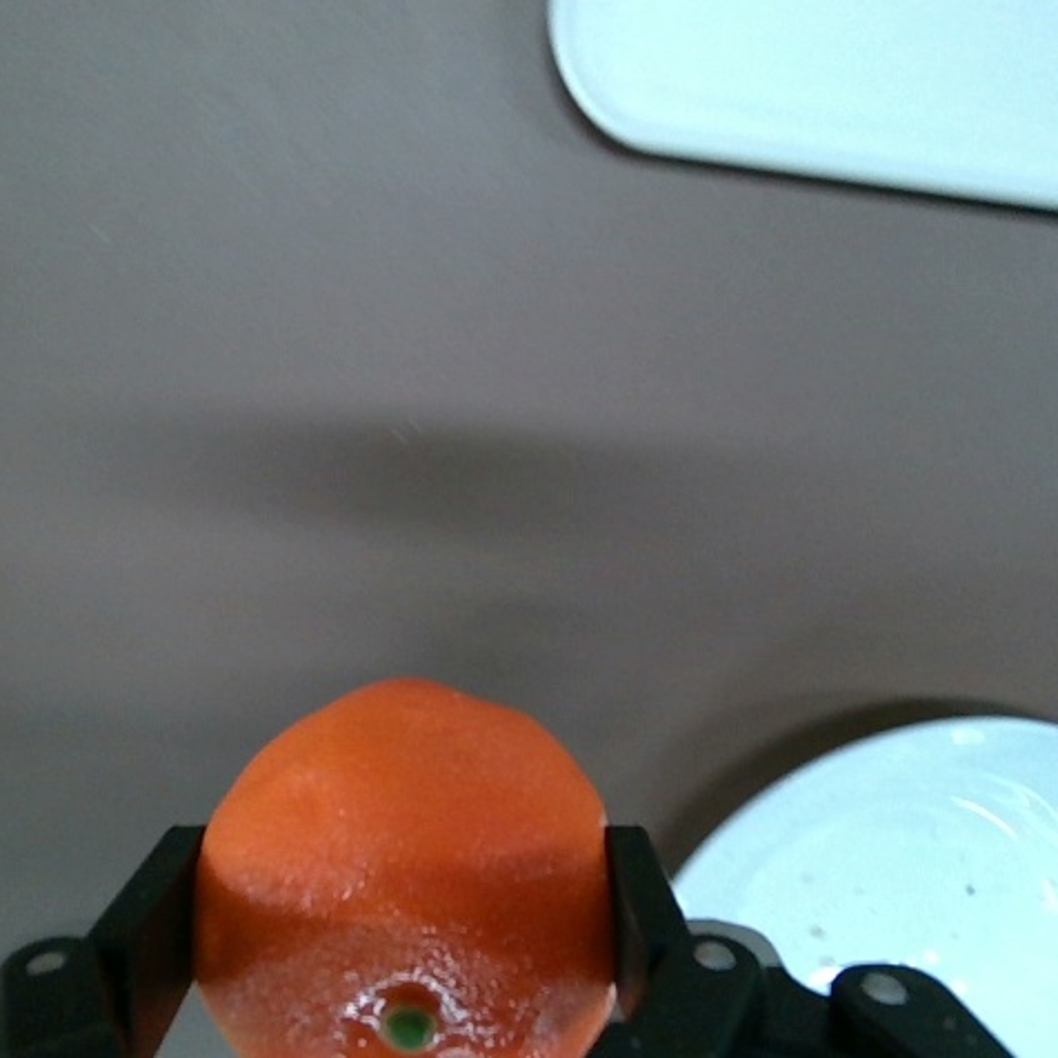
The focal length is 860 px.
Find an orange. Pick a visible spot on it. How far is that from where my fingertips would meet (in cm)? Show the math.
Where the fingertips would meet: pixel (406, 859), depth: about 16.4 cm
Orange: pixel (405, 890), depth: about 12.3 cm
Forward = object depth - fingertip depth = 12.3 - 16.4 = -4.1 cm
Right of the fingertips: about 0.2 cm
Down from the fingertips: about -1.1 cm
Distance = sqrt(forward^2 + right^2 + down^2) = sqrt((-4.1)^2 + 0.2^2 + (-1.1)^2) = 4.2 cm
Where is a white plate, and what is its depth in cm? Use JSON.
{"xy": [983, 852], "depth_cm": 34.0}
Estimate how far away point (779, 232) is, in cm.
27.0
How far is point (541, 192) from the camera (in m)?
0.26
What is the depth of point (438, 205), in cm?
26.1
